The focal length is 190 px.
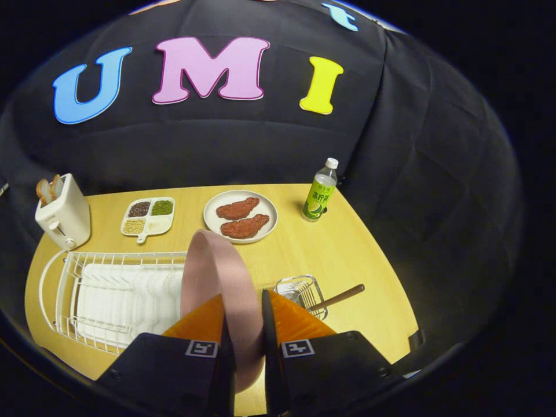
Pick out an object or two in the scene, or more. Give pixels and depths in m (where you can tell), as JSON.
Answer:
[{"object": "basket", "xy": [302, 289], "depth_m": 0.322}, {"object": "pink plate", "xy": [218, 278]}]

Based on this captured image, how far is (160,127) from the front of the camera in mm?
432

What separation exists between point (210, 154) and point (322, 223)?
432 millimetres

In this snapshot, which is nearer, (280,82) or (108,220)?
(108,220)

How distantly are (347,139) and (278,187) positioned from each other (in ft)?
1.433

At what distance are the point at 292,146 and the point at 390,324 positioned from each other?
712mm

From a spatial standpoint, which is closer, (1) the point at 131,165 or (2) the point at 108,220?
(2) the point at 108,220

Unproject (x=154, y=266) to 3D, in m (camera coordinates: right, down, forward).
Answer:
(-0.255, 0.139, 0.318)

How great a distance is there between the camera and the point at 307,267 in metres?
0.409

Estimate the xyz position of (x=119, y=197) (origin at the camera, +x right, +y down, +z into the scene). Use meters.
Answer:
(-0.501, -0.049, 0.450)

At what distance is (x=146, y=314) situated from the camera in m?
0.233

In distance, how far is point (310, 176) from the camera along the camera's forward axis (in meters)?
0.834

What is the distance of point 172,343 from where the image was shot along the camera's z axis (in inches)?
2.06

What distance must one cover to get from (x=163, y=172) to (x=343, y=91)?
75.5cm

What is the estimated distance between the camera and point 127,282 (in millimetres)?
267

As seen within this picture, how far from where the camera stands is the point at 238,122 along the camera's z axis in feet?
1.742

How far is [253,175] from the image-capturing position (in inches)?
27.53

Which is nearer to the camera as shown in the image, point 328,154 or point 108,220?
point 108,220
